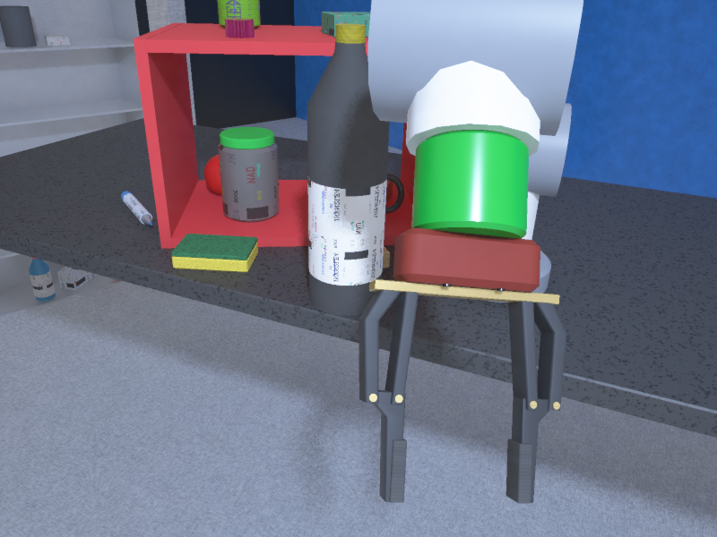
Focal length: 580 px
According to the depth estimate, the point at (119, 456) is 146.9 cm from the camera.
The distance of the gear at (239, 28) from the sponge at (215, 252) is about 29.1 cm.
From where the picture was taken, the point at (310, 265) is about 68.3 cm away.
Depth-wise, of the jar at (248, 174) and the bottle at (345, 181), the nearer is the bottle.
